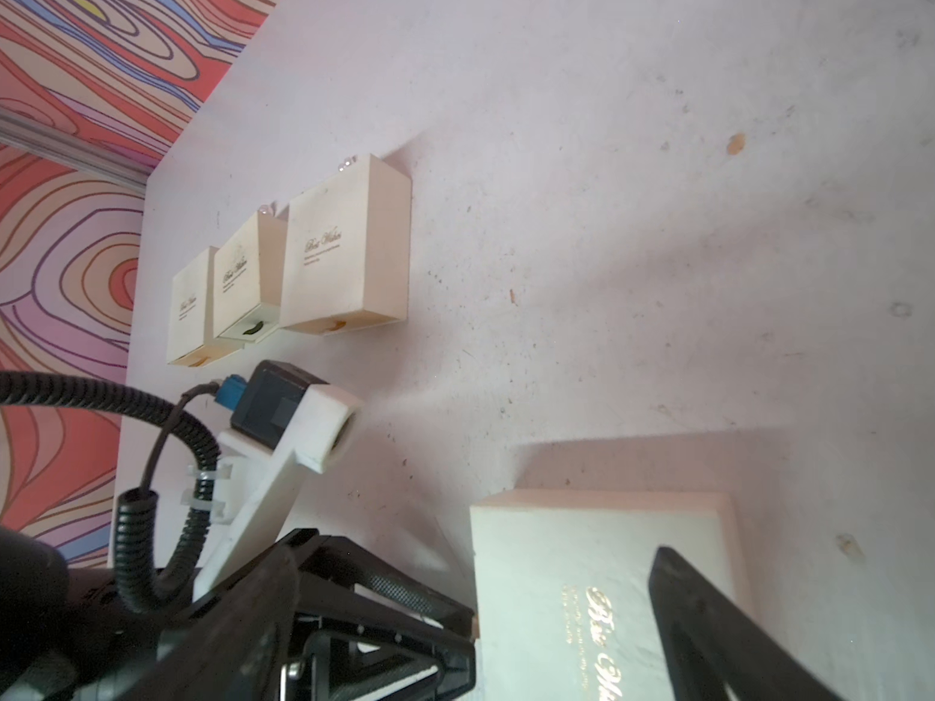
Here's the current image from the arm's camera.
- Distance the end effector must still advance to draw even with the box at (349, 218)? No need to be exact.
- ~20 cm
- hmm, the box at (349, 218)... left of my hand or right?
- left
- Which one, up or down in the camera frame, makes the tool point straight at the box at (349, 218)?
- up
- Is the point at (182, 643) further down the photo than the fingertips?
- yes
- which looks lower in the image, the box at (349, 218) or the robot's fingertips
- the robot's fingertips
